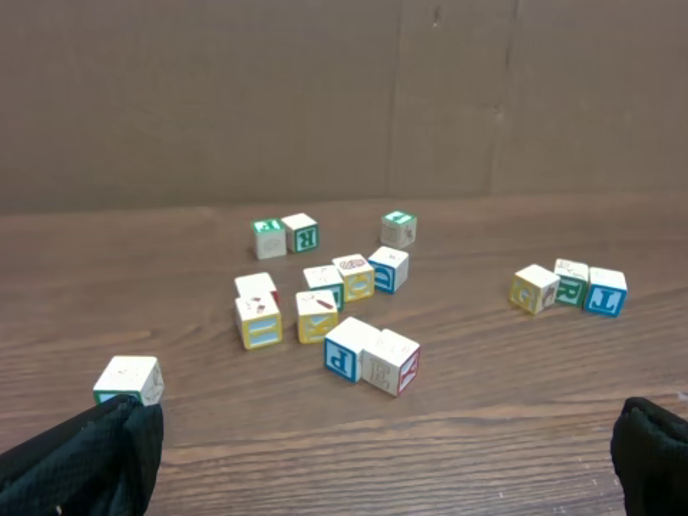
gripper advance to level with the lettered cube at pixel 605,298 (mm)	288
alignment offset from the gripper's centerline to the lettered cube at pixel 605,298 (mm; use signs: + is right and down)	(211, 143)
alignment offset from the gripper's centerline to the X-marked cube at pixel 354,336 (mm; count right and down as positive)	(-11, 126)
